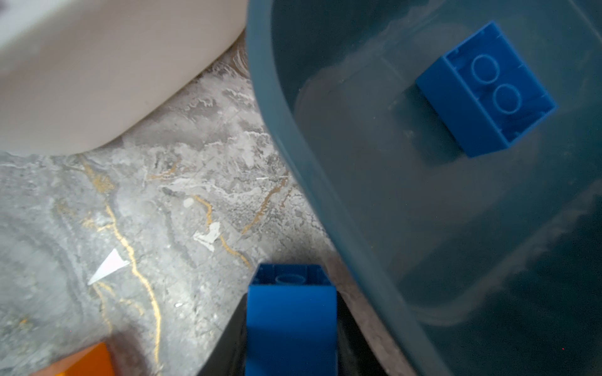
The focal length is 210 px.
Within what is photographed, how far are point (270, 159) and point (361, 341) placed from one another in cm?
8.0

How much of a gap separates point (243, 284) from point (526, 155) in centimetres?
16.5

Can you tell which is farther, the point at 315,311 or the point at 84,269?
the point at 84,269

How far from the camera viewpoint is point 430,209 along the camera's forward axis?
0.109 meters

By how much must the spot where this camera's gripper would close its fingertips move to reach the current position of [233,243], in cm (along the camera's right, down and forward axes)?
(-2.6, -2.3, 1.1)

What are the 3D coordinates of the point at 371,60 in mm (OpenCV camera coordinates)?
(46, -63, 113)

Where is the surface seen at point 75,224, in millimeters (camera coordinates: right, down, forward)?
(-103, 18, 103)

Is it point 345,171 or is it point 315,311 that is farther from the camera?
point 345,171

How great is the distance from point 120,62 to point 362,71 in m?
0.106

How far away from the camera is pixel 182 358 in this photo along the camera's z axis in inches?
3.91

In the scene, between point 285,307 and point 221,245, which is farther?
point 221,245

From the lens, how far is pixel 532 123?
9.4cm

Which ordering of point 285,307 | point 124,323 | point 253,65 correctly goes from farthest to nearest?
point 124,323
point 285,307
point 253,65

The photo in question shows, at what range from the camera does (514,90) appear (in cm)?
9.5

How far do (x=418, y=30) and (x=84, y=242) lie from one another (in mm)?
203

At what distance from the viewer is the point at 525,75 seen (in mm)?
96

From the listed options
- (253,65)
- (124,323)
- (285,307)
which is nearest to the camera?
(253,65)

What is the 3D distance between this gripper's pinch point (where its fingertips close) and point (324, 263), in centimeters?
2.8

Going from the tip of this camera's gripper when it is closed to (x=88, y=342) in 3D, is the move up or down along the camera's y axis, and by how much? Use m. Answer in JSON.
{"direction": "down", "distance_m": 0.019}

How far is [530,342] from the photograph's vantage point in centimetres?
8.4

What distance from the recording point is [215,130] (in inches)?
4.36

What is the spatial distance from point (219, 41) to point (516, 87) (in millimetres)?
141

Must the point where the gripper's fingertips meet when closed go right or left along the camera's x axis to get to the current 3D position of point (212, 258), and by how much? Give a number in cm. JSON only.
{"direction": "left", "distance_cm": 3.5}

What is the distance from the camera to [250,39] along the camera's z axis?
46mm

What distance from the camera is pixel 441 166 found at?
0.112 meters

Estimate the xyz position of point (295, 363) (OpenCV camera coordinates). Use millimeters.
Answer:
(3, 57, 71)

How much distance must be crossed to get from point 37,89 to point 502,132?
0.558 ft
